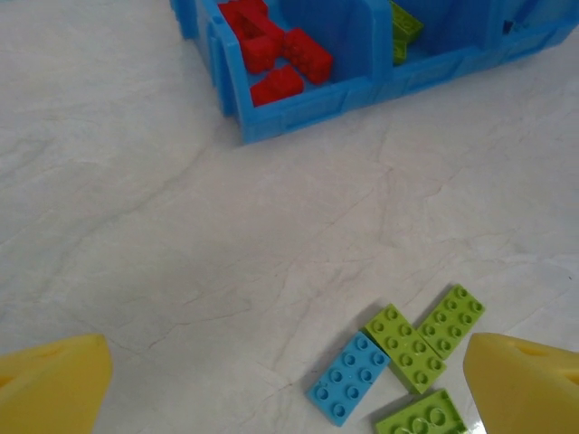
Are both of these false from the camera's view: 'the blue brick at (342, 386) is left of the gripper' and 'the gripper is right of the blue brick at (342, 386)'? yes
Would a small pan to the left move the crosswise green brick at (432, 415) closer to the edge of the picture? yes
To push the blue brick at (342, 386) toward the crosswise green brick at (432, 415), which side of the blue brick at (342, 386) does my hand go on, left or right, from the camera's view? left
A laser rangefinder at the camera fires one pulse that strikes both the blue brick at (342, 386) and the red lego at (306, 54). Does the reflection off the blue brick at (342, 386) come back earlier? yes
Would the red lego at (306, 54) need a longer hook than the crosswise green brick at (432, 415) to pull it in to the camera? yes
